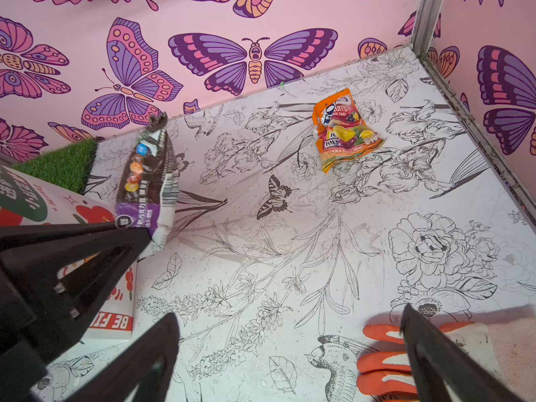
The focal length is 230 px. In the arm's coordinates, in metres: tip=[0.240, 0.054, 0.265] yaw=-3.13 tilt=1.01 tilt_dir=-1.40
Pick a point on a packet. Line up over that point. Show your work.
Packet: pixel (347, 140)
Where the gripper would land: (337, 335)
Error right in the image ≈ 0.049 m
Error up in the image ≈ 0.285 m
Image right, in the arm's axes = (cos(yaw), sin(yaw)) = (cos(-3.13), sin(-3.13)) = (-1.000, -0.012)
Image up, in the arm's axes = (-sin(yaw), cos(yaw)) = (0.012, -1.000)
Move = error right * image right + error up * image up = 0.049 * (-1.000, -0.012) + 0.285 * (0.012, -1.000) = (-0.046, -0.286) m
Target = tip + move = (0.240, 0.054) + (-0.046, -0.286) = (0.194, -0.232) m
Distance to move = sqrt((-0.046)^2 + (-0.286)^2) = 0.290 m
Lined up to begin with (within 0.02 m)? 0.290 >= 0.02, so no
